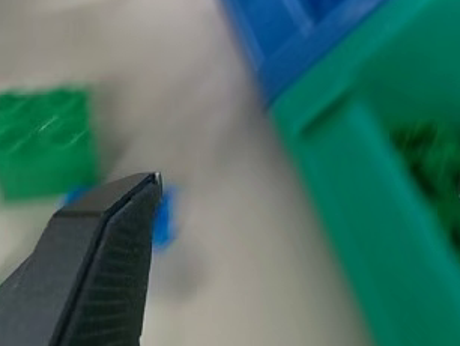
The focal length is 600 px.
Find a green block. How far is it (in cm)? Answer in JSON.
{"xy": [44, 154], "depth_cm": 18.0}
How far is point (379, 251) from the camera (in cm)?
15.9
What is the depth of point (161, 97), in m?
0.23
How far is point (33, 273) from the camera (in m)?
0.07
